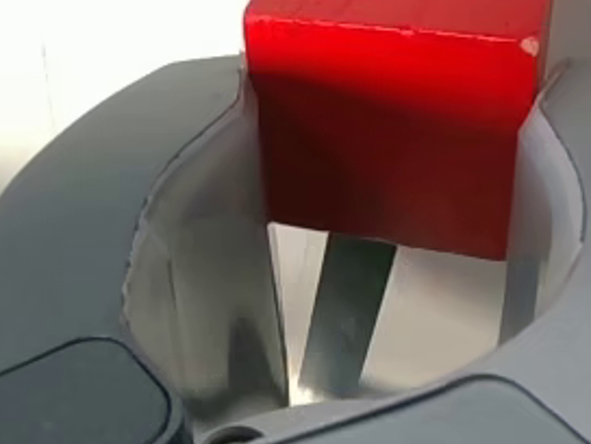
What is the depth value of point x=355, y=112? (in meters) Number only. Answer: 0.111
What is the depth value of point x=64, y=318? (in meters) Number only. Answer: 0.078
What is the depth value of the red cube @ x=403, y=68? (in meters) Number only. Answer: 0.104
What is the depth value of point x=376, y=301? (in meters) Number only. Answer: 0.237
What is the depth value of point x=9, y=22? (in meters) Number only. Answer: 0.204
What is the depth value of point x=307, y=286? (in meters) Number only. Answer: 0.241
